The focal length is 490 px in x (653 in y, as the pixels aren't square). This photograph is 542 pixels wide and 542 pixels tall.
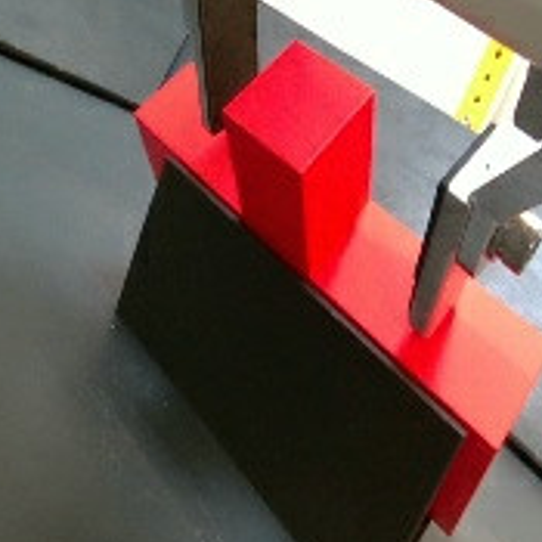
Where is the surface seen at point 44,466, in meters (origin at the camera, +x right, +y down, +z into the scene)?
(-0.053, 0.035, 0.114)

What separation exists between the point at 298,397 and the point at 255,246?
38 mm

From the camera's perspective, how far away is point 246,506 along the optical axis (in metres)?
0.14

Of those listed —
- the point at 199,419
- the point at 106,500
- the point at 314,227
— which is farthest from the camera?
the point at 199,419

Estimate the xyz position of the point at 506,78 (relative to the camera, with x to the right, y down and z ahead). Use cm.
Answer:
(27.3, -16.7, 55.4)

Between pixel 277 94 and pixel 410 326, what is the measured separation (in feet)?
0.20

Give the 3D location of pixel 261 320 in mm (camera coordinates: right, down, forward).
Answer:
(-3, 11, 149)

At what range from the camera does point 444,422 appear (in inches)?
4.67

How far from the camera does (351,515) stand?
13.1cm

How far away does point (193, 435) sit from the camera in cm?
15.3

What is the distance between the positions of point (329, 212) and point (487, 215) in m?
0.05

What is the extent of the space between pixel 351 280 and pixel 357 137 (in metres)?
0.03

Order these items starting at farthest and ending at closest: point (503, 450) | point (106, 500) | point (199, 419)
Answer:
point (503, 450) > point (199, 419) > point (106, 500)

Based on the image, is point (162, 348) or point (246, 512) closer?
point (246, 512)

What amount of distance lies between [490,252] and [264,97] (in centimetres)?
6.8

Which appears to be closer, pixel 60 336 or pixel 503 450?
pixel 60 336

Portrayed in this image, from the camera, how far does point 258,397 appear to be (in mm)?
149

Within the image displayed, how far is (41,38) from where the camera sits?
0.41m

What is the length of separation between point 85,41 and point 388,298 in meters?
0.40

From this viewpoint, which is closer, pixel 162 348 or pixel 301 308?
pixel 301 308

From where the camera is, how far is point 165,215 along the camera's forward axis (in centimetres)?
17.2

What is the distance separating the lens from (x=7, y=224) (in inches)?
7.56

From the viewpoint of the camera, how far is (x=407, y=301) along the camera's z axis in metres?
0.14
